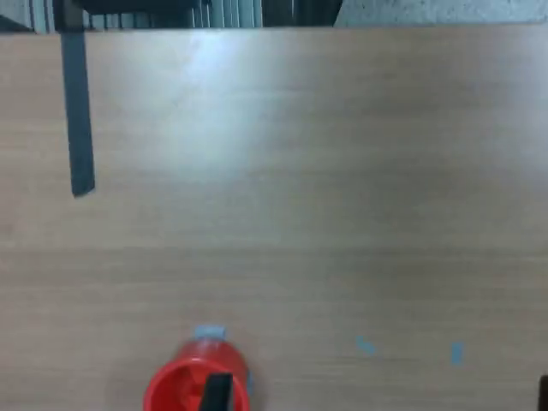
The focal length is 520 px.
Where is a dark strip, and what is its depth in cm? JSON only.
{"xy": [73, 42], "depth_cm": 51.2}
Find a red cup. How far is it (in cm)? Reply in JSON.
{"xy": [175, 389], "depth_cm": 54.3}
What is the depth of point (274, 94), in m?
0.512
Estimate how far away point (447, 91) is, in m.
0.507
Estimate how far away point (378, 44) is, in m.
0.504
